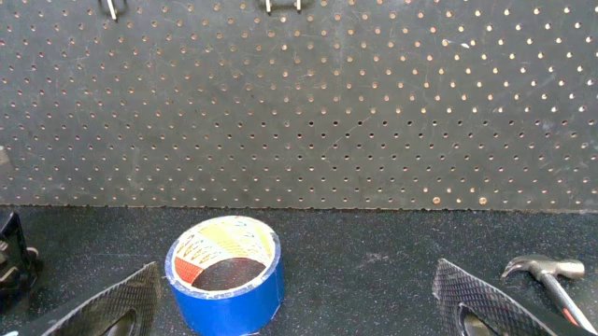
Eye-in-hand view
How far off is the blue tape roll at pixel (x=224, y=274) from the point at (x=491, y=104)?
approximately 12.4 inches
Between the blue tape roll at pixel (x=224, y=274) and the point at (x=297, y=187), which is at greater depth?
the point at (x=297, y=187)
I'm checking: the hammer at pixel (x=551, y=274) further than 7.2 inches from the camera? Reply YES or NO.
YES
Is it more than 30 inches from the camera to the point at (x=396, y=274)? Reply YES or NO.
NO
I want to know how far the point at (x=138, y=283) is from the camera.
approximately 3.3 inches
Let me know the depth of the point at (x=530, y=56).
approximately 11.5 inches
